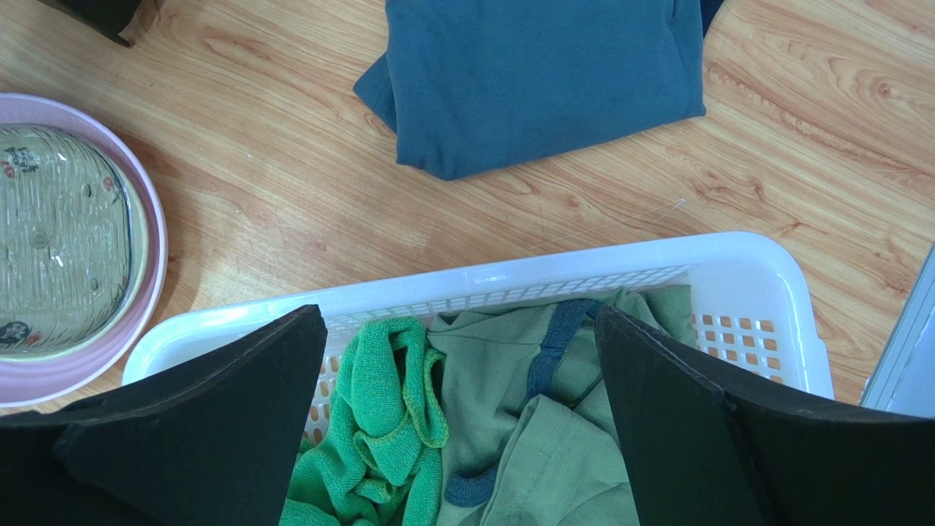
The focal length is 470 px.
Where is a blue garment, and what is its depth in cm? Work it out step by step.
Location: (511, 81)
Endpoints: (355, 89), (701, 89)
Apparent span = 701 - 355 = 346 px
Actual span ≈ 23.9 cm
Distance from the camera = focal length * actual span / apparent span = 470 * 23.9 / 346 = 32.5 cm
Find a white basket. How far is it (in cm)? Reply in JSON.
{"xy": [751, 305], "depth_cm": 26.0}
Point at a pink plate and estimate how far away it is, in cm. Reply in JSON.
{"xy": [37, 380], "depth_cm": 30.8}
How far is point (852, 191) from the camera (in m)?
0.352
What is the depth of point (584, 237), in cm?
34.2
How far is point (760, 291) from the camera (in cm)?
25.1
